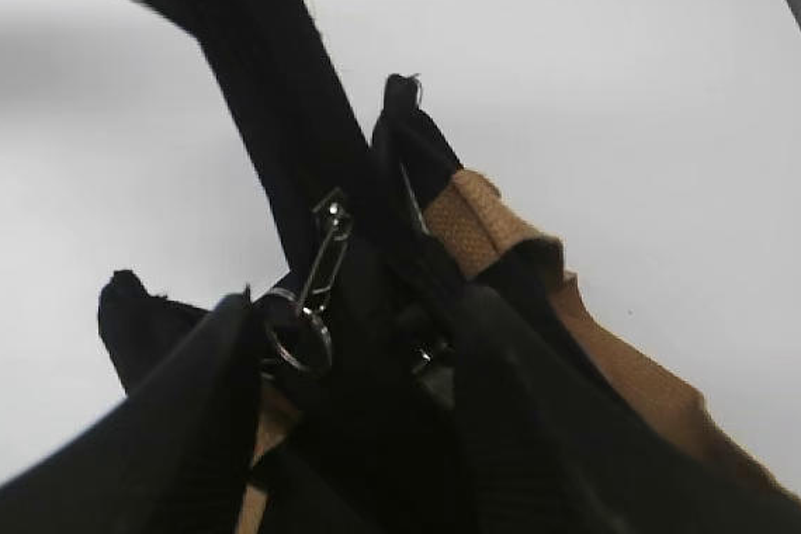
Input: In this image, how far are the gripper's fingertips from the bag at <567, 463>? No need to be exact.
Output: 5 cm
